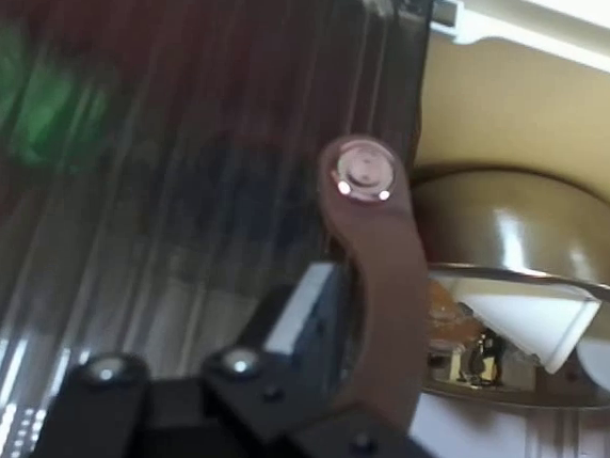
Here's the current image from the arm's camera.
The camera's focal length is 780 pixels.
<question>Compared with the spot at pixel (359, 3), is the spot at pixel (500, 296) closer to the camera? Answer yes or no.</question>
<answer>No.</answer>
<question>Tell me the distance between the spot at pixel (359, 3) and the spot at pixel (183, 67). Answer in a sentence.</question>
<answer>Going straight from the spot at pixel (359, 3) to the spot at pixel (183, 67) covers 4.8 cm.</answer>
<question>What is the distance between the spot at pixel (443, 406) and the spot at pixel (492, 267), measured point to point? Answer in a sentence.</question>
<answer>The estimated distance from the spot at pixel (492, 267) to the spot at pixel (443, 406) is 15.6 cm.</answer>
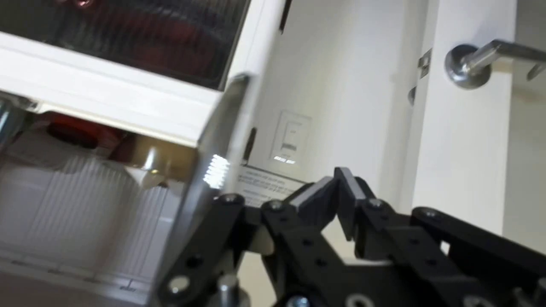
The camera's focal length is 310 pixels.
<question>Compared with the spot at pixel (367, 284), is the spot at pixel (143, 34) closer to the camera? Answer yes or no.</question>
<answer>No.</answer>
<question>Tell me the distance between the spot at pixel (177, 86) and the spot at pixel (446, 97). Answer in a sentence.</question>
<answer>Going straight from the spot at pixel (177, 86) to the spot at pixel (446, 97) covers 49.6 cm.</answer>
<question>What is the distance between the spot at pixel (56, 127) and the spot at pixel (228, 233), measured point to point? Answer in a sentence.</question>
<answer>The estimated distance from the spot at pixel (228, 233) to the spot at pixel (56, 127) is 47.0 cm.</answer>
